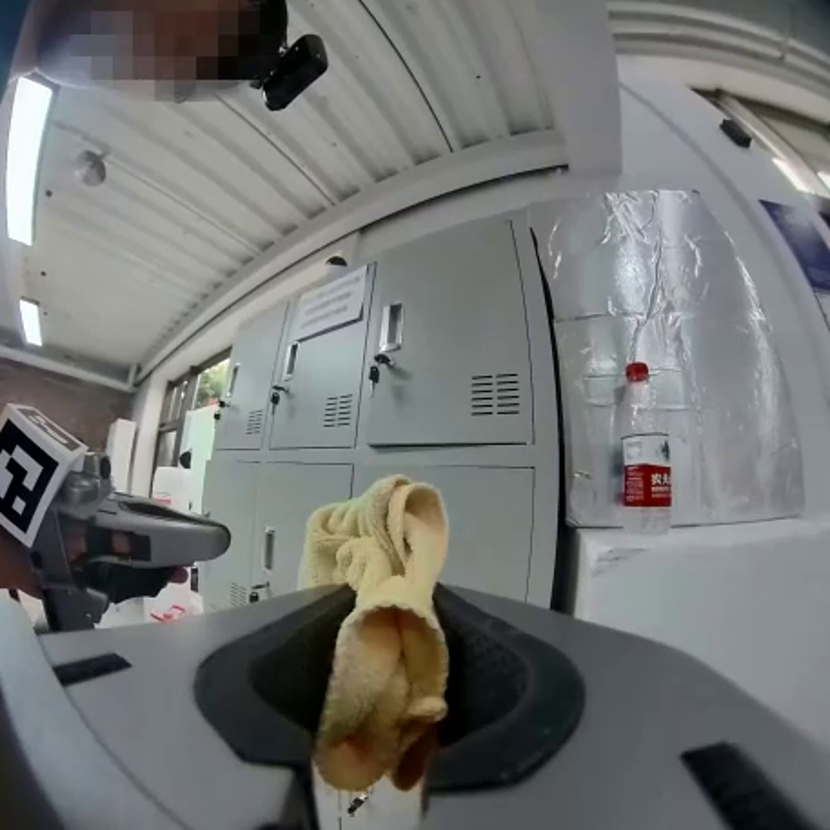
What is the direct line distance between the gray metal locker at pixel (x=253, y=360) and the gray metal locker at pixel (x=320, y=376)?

Best guess: 32.3 cm.

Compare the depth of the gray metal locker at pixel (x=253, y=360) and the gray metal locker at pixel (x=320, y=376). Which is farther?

The gray metal locker at pixel (x=253, y=360) is deeper.

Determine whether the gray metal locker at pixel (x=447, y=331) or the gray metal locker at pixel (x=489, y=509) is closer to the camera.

The gray metal locker at pixel (x=489, y=509) is in front.

